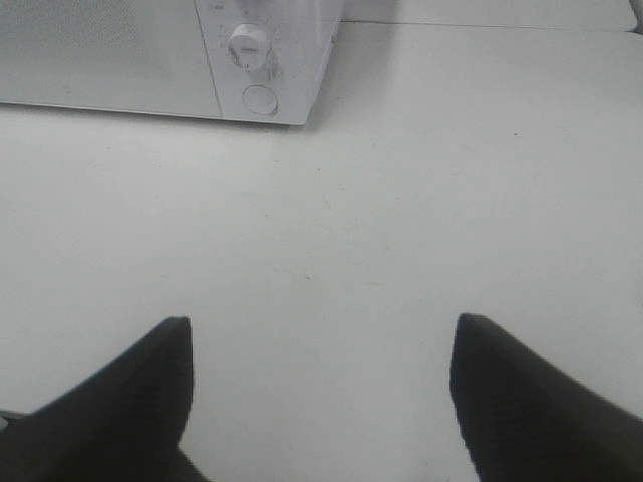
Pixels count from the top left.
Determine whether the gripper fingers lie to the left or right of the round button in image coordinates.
right
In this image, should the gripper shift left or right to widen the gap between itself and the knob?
right
